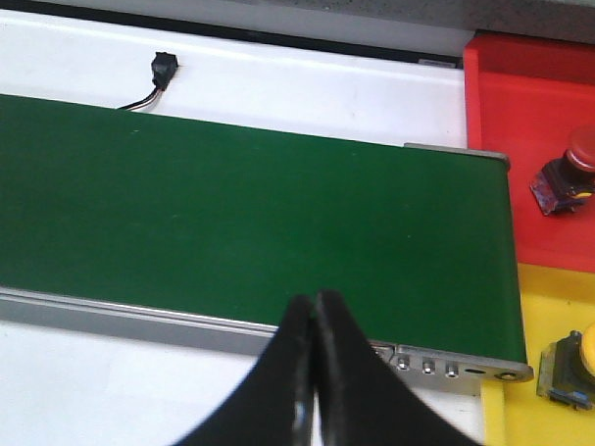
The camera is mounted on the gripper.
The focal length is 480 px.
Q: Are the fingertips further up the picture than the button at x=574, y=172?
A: no
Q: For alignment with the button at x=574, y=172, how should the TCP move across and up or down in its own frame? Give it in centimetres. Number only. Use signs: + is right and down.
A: [19.5, 3.6]
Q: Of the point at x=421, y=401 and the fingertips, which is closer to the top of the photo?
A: the fingertips
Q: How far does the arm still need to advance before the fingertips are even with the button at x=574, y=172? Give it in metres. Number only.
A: 0.244
